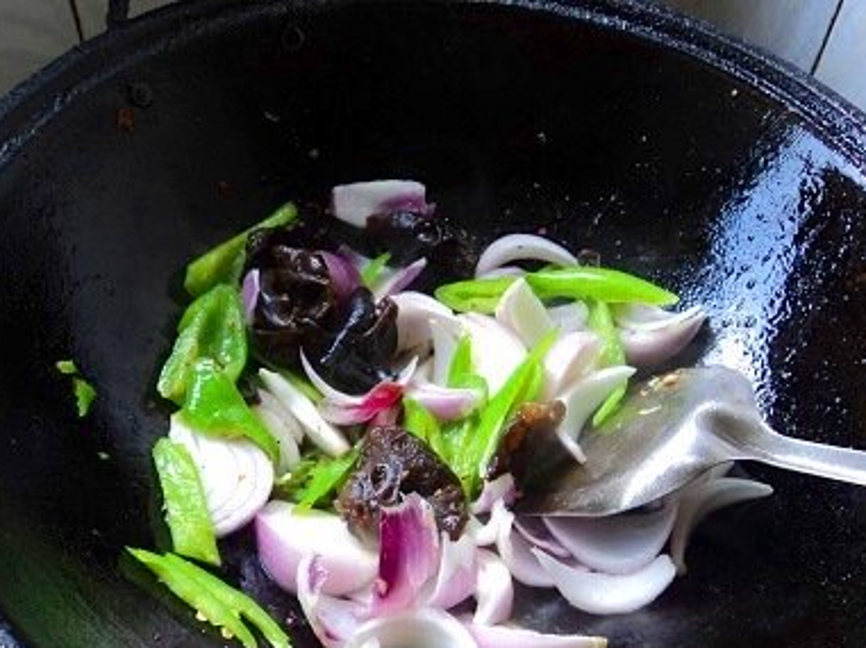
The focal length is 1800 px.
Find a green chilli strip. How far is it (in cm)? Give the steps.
Pixel: (558, 289)
Opposite edges: (437, 292), (671, 292)
Size in pixels = 671 - 437 = 234 px
Actual size ≈ 7.9 cm
Distance from the camera = focal length · actual size / size in pixels = 1800 · 7.9 / 234 = 60.8 cm
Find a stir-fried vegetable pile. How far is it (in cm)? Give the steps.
Pixel: (407, 446)
Opposite edges: (189, 264), (630, 610)
Size in pixels = √((630 - 189)² + (610 - 264)²) = 561 px
Actual size ≈ 17.8 cm
Distance from the camera = focal length · actual size / size in pixels = 1800 · 17.8 / 561 = 57.1 cm
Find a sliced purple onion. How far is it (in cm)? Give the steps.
Pixel: (610, 585)
Opposite edges: (553, 580), (667, 587)
Size in pixels = √((667 - 553)² + (587 - 580)²) = 114 px
Actual size ≈ 3.5 cm
Distance from the camera = focal length · actual size / size in pixels = 1800 · 3.5 / 114 = 55.3 cm
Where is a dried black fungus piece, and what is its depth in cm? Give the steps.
Pixel: (321, 321)
Opposite edges: (255, 253), (389, 374)
Size in pixels = √((389 - 255)² + (374 - 253)²) = 181 px
Actual size ≈ 5.9 cm
Distance from the camera = focal length · actual size / size in pixels = 1800 · 5.9 / 181 = 58.7 cm
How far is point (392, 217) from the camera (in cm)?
61.7
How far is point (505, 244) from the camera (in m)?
0.617
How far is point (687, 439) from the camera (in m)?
0.548
